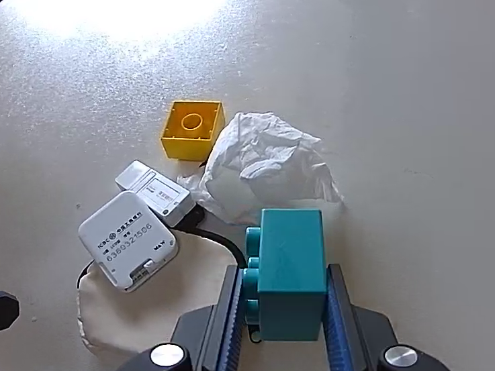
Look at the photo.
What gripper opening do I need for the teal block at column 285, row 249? 2.1 centimeters
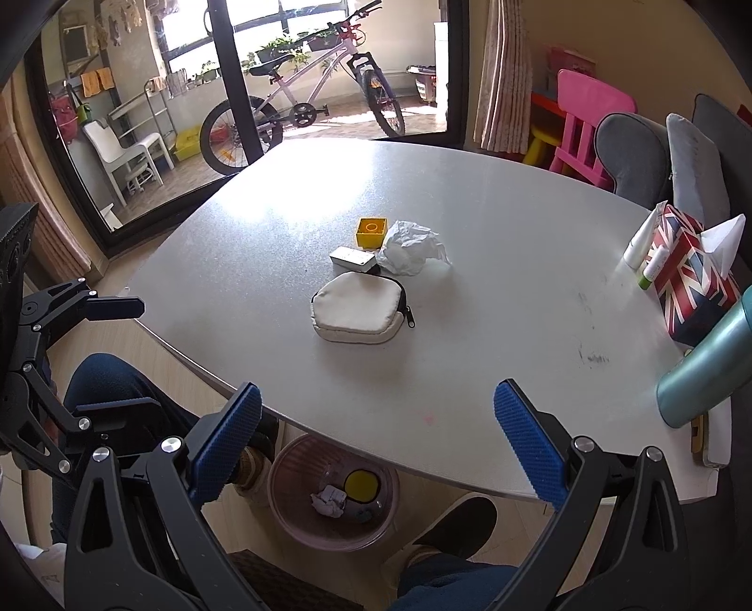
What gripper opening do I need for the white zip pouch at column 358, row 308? 9.2 centimeters
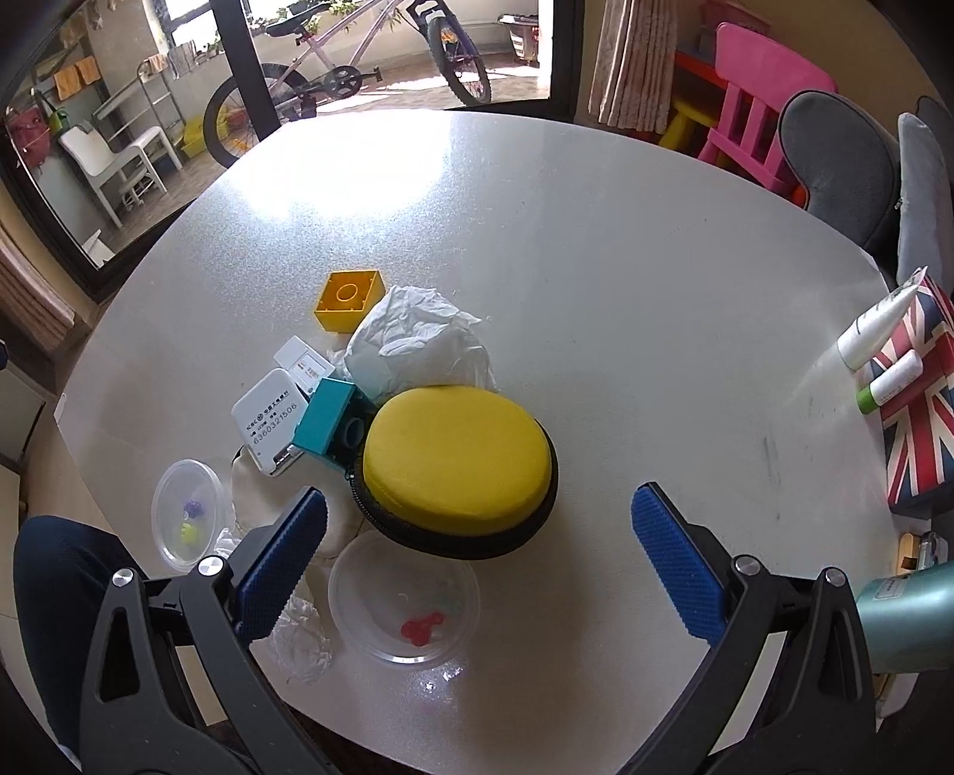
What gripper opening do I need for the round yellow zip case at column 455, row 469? 7.1 centimeters
